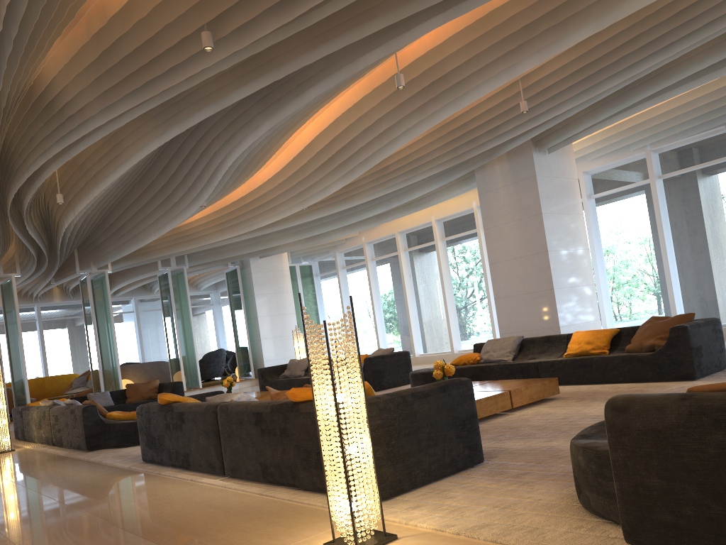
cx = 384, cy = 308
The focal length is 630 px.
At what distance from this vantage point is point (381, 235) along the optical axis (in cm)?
1696

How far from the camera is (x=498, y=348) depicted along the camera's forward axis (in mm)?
8686

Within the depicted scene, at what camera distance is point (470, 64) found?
23.0 ft

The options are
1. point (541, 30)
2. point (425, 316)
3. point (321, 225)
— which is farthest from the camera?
point (425, 316)

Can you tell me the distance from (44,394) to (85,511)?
15.4 m

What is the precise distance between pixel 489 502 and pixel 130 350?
21.7 meters

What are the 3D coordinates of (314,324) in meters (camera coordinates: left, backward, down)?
(0.32, -2.89, 0.07)

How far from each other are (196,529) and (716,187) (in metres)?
10.4

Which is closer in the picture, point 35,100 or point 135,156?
point 35,100

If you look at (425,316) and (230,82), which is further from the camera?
(425,316)

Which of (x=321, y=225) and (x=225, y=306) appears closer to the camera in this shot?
(x=321, y=225)

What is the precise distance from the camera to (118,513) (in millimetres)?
4270

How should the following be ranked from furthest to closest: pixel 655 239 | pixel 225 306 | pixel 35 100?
1. pixel 225 306
2. pixel 655 239
3. pixel 35 100

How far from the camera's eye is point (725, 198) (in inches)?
418

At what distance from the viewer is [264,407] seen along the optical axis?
14.3 ft

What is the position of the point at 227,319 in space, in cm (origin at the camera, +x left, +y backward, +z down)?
(615, -2455, 42)

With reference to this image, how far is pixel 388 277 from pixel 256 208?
5428 mm

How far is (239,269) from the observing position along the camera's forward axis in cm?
1798

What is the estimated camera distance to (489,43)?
6.56m

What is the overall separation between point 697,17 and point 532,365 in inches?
164

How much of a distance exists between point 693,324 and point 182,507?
5.19 m

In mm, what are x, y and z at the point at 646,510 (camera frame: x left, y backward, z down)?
(-940, -2260, 725)

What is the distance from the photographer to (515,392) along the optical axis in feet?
19.9
